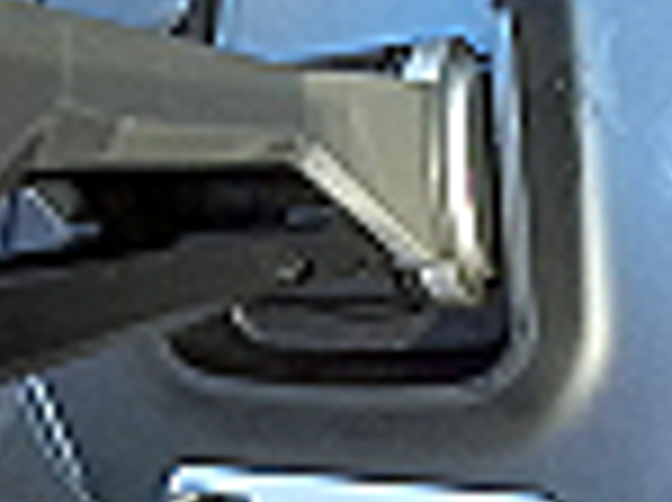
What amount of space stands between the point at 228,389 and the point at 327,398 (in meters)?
0.059

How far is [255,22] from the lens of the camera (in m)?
0.471

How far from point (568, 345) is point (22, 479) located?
736mm

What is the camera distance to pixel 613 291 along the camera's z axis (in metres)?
0.367

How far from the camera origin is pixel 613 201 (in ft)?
1.204

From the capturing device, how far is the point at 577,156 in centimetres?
37.4

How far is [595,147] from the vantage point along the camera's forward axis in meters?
0.370

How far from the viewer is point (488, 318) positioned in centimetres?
39.9

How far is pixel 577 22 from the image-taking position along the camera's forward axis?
37.4cm

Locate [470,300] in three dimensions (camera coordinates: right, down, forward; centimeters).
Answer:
(6.7, 2.4, 39.2)

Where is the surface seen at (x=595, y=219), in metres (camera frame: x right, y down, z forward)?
(0.123, -0.015, 0.371)

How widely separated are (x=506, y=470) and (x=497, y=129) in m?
0.166

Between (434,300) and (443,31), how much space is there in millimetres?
145

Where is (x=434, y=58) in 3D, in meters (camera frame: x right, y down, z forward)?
(0.047, -0.092, 0.368)

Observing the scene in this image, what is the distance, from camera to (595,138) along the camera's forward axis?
370mm

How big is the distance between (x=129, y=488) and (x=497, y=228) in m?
0.265

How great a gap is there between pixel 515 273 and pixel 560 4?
13.4 centimetres

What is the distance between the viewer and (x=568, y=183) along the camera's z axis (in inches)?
14.80
